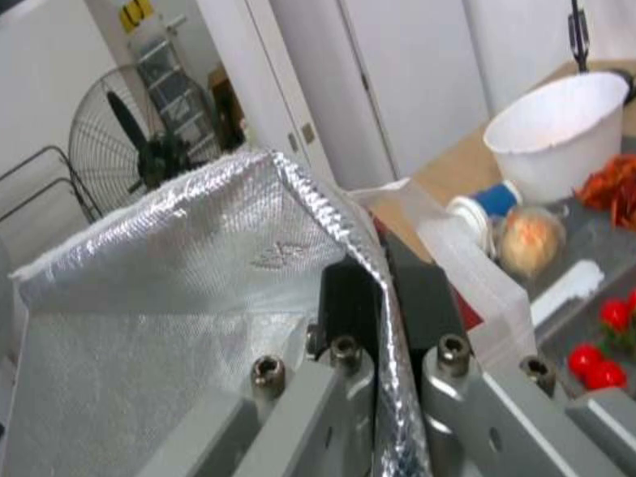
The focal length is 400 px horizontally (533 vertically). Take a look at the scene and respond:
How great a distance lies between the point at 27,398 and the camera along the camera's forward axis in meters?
0.176

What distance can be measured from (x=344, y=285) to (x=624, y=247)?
531 mm

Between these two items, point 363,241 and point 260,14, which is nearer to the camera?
point 363,241

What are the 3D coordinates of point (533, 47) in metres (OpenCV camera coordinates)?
(0.640, -0.426, 1.125)

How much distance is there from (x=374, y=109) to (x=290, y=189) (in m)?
1.265

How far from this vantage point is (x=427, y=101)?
1.373 m

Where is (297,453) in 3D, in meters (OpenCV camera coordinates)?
(-0.004, 0.029, 0.070)

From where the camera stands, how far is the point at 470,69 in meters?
1.372

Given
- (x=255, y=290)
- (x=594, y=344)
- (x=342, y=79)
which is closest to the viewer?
(x=255, y=290)

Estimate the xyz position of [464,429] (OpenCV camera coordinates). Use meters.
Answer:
(0.033, 0.033, 0.088)

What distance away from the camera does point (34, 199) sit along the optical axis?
3.106 metres

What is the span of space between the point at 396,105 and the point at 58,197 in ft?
9.536

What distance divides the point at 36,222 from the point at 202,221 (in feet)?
12.023

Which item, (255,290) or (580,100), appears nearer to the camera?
(255,290)

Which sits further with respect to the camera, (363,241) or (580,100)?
(580,100)

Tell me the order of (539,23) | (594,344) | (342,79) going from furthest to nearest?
(342,79), (539,23), (594,344)

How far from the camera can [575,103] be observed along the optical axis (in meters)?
0.703

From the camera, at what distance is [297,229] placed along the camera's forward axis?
14.8 cm

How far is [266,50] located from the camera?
1.132 metres

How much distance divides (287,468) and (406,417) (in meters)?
0.035

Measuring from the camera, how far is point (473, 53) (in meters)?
1.361

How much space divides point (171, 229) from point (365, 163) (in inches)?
50.99

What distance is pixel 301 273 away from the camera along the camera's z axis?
0.510 feet
